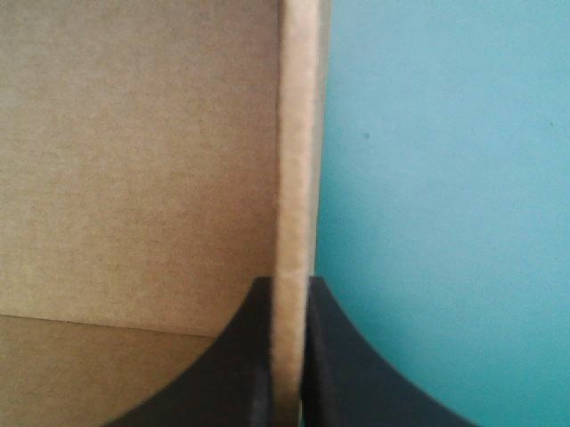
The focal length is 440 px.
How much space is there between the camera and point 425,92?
0.268m

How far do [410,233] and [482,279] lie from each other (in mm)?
50

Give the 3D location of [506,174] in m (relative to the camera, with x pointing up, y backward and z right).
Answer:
(0.011, -0.265, 0.133)

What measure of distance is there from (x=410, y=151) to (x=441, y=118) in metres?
0.027

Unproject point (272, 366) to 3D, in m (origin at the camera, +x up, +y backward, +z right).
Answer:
(-0.032, -0.080, -0.002)

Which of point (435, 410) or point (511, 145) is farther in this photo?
point (511, 145)

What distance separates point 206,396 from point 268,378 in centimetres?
1.3

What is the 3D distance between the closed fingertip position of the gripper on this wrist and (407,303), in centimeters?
17.2

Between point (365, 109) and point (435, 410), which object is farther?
point (365, 109)

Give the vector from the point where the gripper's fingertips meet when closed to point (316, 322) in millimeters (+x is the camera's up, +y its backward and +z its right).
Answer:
(5, 30, 5)

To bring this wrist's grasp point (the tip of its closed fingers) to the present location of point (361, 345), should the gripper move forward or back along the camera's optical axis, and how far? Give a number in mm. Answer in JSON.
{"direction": "back", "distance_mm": 38}

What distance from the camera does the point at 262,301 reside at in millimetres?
102

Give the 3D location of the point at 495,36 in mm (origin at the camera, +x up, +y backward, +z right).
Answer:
(93, -263, 125)

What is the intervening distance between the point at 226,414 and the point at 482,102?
0.834 ft

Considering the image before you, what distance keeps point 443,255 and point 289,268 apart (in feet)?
0.718

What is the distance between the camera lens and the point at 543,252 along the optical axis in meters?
0.264

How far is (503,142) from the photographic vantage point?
0.867 feet

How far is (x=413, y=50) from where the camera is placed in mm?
268

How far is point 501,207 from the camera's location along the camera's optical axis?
265 millimetres

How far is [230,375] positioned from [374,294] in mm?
214

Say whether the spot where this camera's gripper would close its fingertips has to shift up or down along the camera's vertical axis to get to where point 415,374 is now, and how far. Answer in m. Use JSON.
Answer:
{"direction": "down", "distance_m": 0.080}

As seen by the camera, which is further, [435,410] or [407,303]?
[407,303]

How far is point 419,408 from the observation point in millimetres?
64

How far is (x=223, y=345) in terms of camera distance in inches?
3.29

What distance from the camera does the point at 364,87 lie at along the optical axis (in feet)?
0.892
